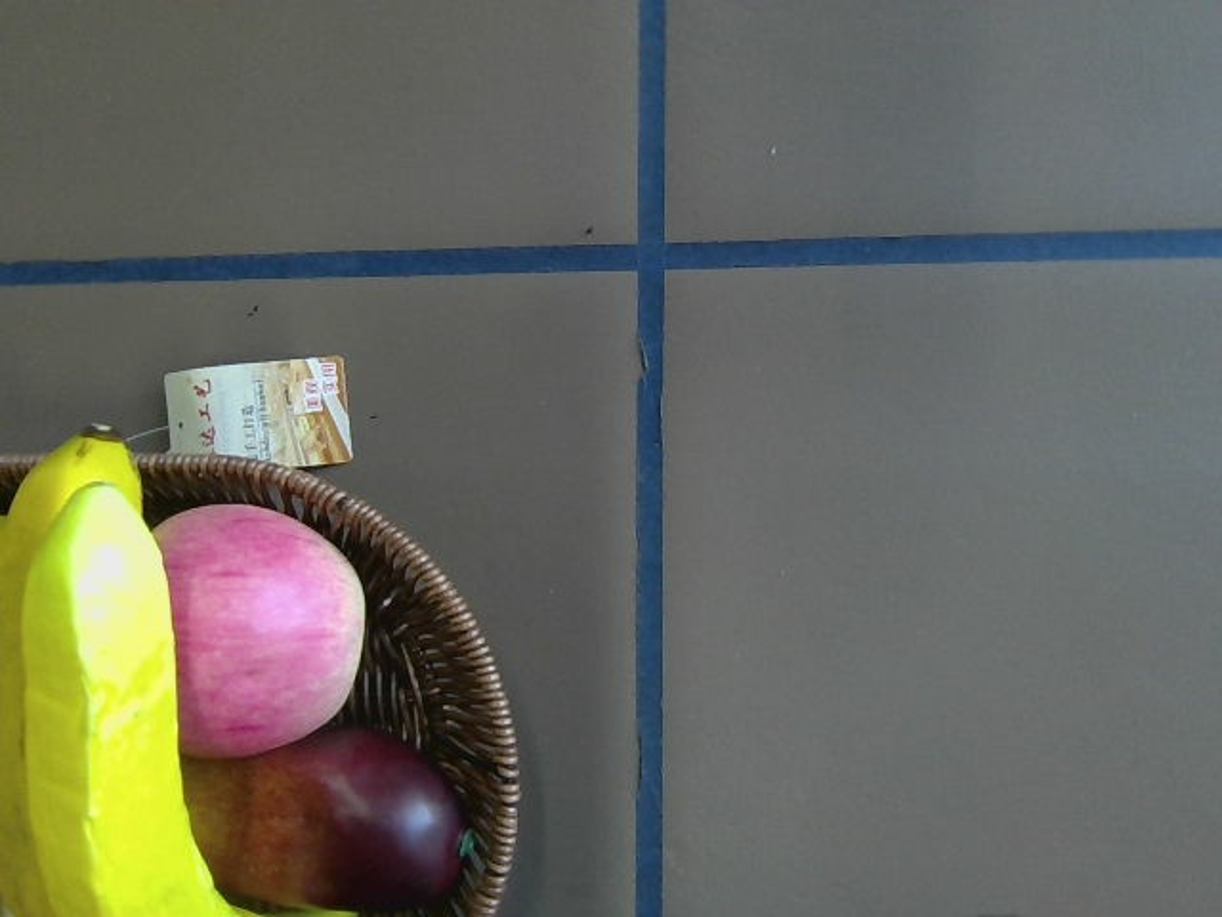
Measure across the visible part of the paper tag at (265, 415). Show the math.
Physical span ≈ 7.1 cm
Edges: (168, 424), (347, 408)
Apparent span = √((347 - 168)² + (424 - 408)²) = 180 px
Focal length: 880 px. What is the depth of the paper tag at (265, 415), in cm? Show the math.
Distance from the camera = focal length · physical span / apparent span = 880 · 7.1 / 180 = 34.7 cm
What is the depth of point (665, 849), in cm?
33.9
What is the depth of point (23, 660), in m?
0.245
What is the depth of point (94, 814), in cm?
23.4
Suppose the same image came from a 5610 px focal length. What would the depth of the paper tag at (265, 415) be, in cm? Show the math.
Distance from the camera = focal length · physical span / apparent span = 5610 · 7.1 / 180 = 221.3 cm
